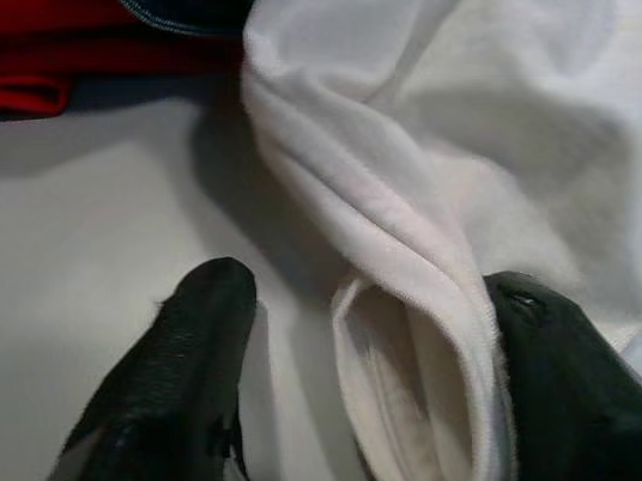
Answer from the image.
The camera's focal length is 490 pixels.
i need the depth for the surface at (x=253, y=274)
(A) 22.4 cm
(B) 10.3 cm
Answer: B
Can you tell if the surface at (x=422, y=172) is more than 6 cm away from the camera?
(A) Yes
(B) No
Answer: A
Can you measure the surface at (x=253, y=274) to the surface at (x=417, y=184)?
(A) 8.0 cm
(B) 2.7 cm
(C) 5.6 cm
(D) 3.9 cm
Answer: D
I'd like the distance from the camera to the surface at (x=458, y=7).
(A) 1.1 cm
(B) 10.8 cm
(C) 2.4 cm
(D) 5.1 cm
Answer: B
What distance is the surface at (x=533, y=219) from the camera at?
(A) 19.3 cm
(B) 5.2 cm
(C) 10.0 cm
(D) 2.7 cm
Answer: C
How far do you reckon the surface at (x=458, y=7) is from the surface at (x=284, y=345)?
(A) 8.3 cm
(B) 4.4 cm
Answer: A
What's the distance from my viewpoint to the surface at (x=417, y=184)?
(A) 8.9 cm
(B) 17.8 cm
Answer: A
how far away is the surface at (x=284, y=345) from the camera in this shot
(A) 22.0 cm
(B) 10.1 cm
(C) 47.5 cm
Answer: B
